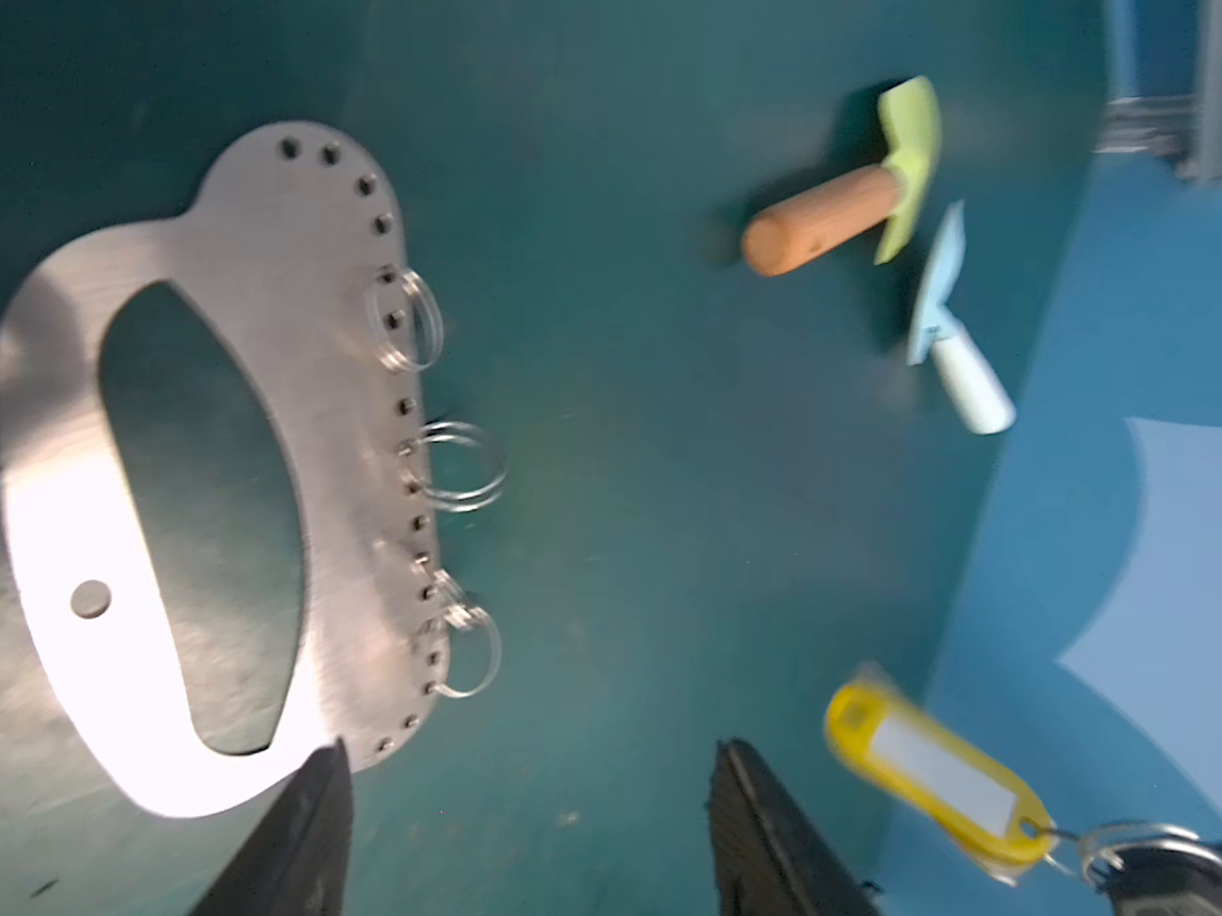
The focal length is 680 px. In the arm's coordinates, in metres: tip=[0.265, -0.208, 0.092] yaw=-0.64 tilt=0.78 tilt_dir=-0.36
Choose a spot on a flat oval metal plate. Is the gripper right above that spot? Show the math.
Flat oval metal plate: at (61, 511)
Going straight down, the gripper lands at: (268, 558)
Offset right in the image ≈ -0.035 m
Offset up in the image ≈ 0.022 m
Image right, in the arm's axes = (cos(yaw), sin(yaw)) = (cos(-0.64), sin(-0.64)) = (0.802, -0.597)
Image up, in the arm's axes = (-sin(yaw), cos(yaw)) = (0.597, 0.802)
Move = offset right × image right + offset up × image up = -0.035 × (0.802, -0.597) + 0.022 × (0.597, 0.802) = (-0.015, 0.039) m
Target = tip + move = (0.265, -0.208) + (-0.015, 0.039) = (0.250, -0.169) m
Length of the move = √((-0.015)² + 0.039²) = 0.042 m
Lined up (within 0.02 m)? 0.042 ≥ 0.02, so no
